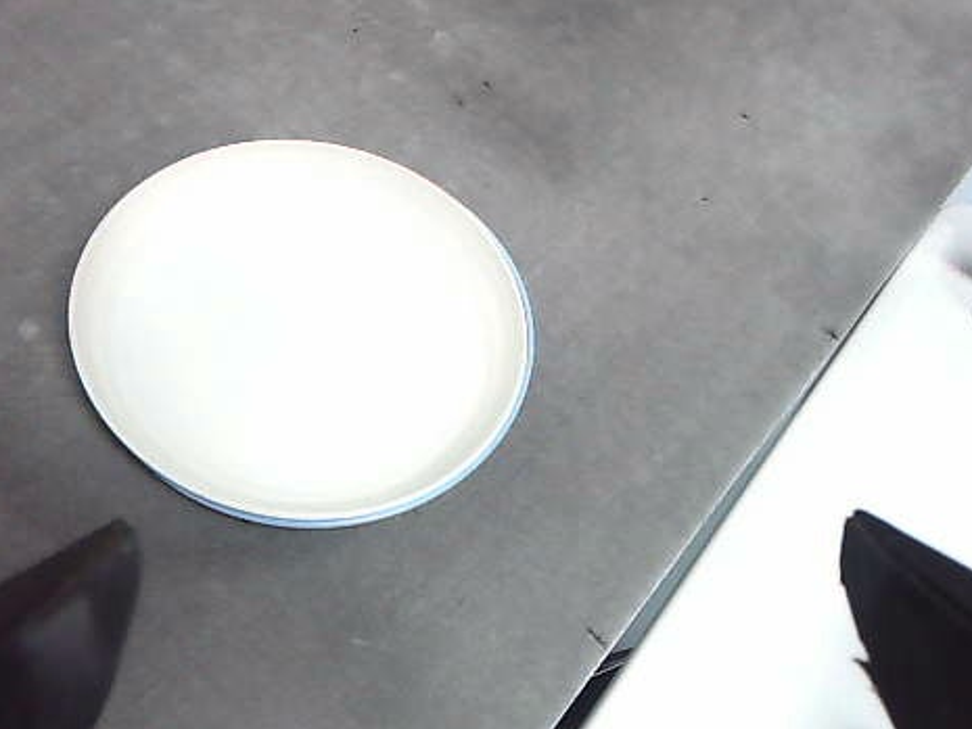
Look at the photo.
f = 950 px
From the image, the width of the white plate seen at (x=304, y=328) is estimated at 0.21 metres.
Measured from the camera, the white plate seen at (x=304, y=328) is 0.46 metres away.
